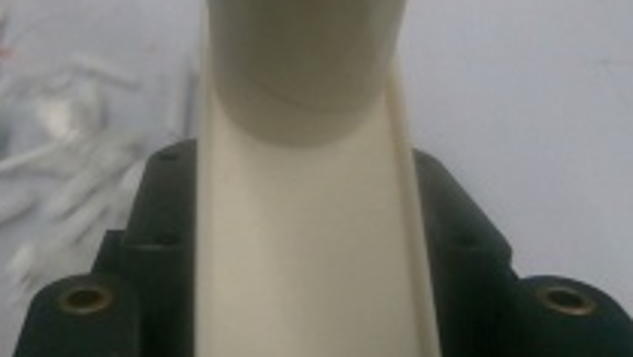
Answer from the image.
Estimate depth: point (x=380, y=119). It's about 97 mm away.
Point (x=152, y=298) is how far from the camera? Looks like 78 mm.
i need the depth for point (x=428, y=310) Roughly 78 mm from the viewpoint.
